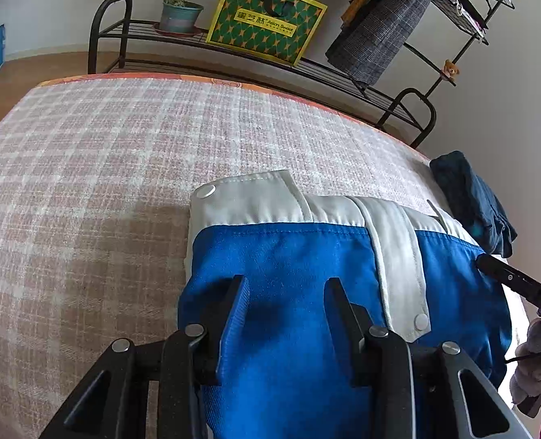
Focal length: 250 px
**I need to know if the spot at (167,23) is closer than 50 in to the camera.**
yes

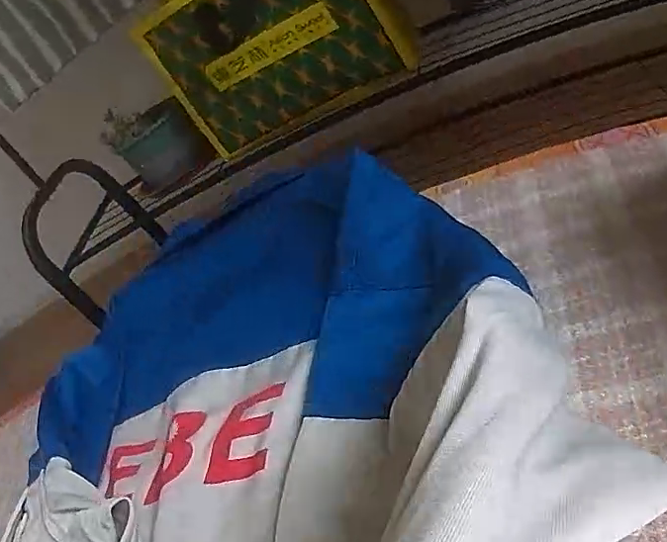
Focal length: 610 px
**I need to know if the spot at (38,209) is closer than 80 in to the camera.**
yes

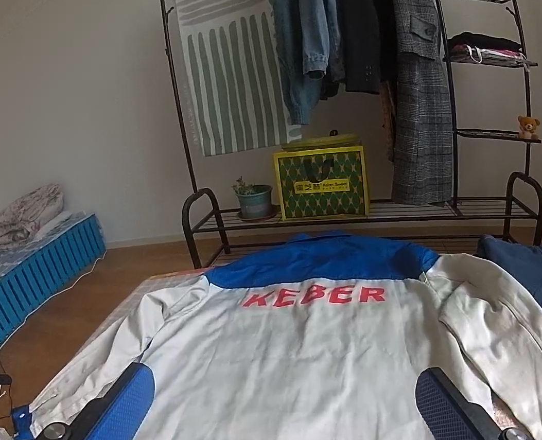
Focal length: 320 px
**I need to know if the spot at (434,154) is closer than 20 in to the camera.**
no

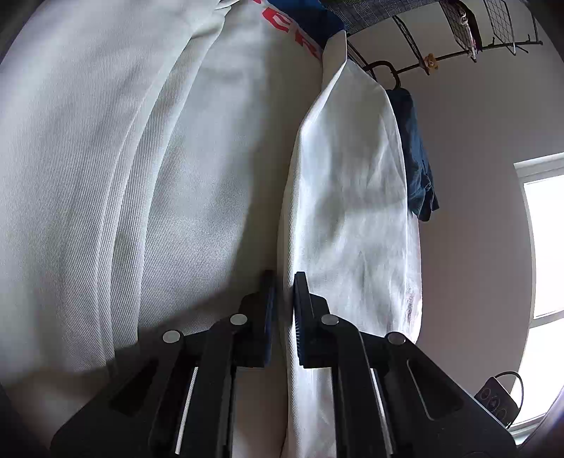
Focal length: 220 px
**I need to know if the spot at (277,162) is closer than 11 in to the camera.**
yes

